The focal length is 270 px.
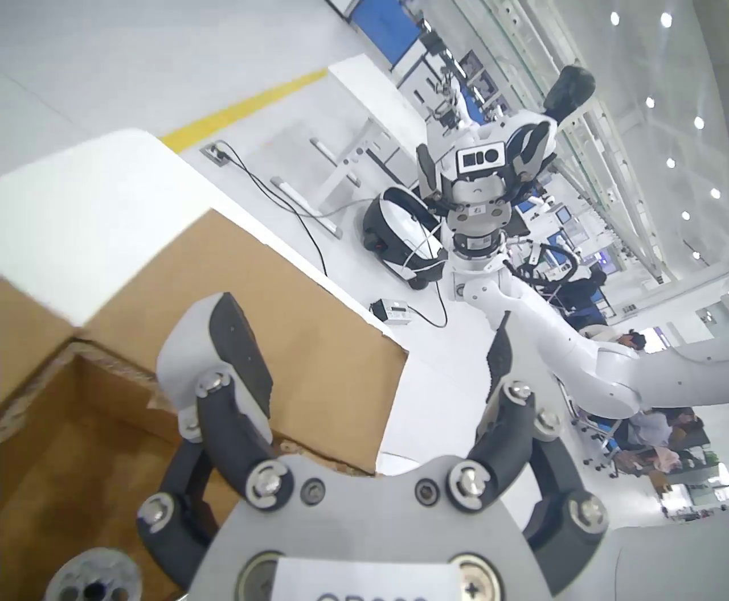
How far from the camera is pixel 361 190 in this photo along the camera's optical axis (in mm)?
2153

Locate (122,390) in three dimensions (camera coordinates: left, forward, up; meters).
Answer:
(0.164, 0.170, -0.060)

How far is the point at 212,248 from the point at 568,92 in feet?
5.793

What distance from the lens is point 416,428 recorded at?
54.58 inches

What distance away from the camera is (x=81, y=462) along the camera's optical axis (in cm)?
20.9

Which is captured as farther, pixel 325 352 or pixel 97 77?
pixel 97 77

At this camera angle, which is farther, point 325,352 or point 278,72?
point 278,72

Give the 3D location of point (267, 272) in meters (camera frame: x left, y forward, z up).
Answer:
(0.084, 0.218, 0.023)

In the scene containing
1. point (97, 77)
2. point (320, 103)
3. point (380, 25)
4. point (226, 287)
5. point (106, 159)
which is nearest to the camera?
point (226, 287)

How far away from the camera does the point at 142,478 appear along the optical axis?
23.2 cm

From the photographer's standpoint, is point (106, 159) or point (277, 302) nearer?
point (277, 302)

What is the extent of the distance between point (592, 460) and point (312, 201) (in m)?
3.886

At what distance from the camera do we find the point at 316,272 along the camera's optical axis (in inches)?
21.27

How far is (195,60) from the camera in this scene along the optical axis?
1531 millimetres

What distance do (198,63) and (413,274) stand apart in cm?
185.9

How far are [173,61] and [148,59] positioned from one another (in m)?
0.156

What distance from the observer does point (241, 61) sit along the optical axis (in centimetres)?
185.3

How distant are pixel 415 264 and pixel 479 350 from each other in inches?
41.85

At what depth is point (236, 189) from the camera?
1318mm

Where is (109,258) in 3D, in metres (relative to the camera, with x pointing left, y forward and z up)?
(0.302, 0.297, 0.048)

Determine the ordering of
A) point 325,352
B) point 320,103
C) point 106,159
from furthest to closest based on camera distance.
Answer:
point 320,103, point 106,159, point 325,352

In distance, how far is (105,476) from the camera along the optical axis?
216 millimetres

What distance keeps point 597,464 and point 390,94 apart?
4055mm
